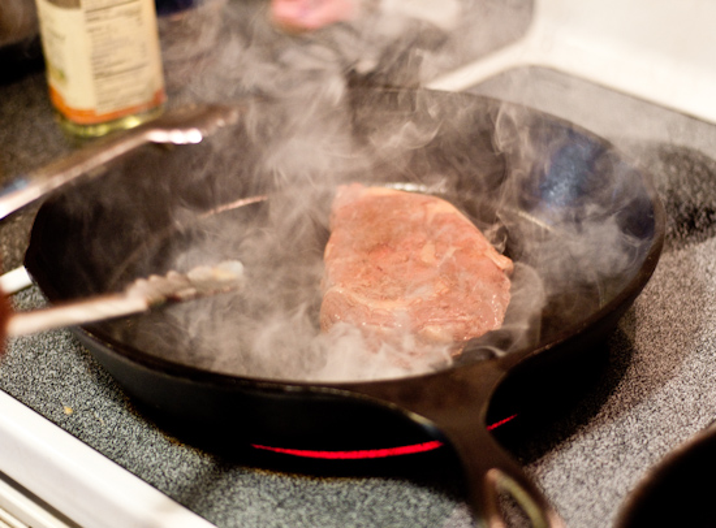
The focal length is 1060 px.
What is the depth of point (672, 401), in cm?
44.8
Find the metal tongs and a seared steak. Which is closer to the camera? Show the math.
Metal tongs: pixel (133, 299), depth ≈ 43.7 cm
Seared steak: pixel (410, 269), depth ≈ 49.8 cm
Compare the depths: 43.7 < 49.8
Answer: metal tongs
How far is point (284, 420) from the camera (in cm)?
38.7
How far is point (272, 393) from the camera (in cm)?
37.3
